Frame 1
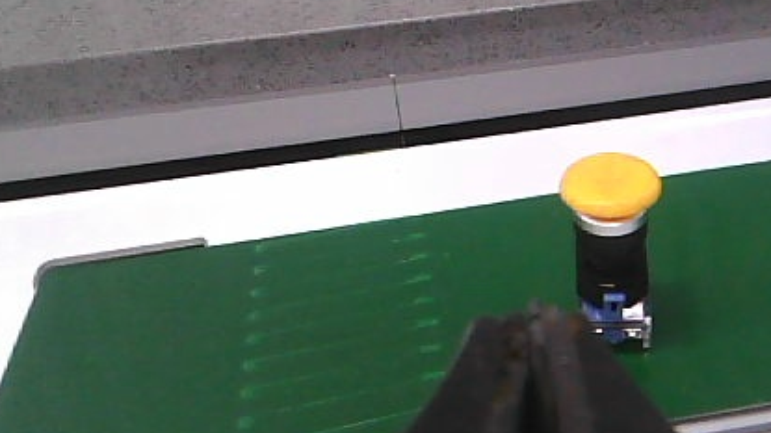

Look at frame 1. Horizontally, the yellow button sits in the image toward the right.
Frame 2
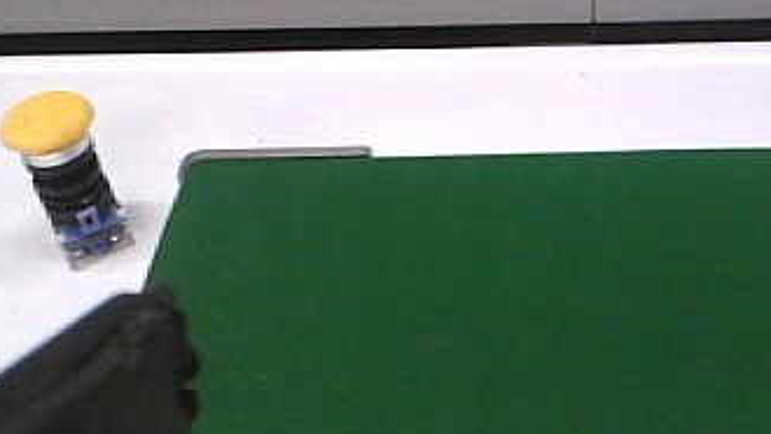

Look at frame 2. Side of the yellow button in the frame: left.
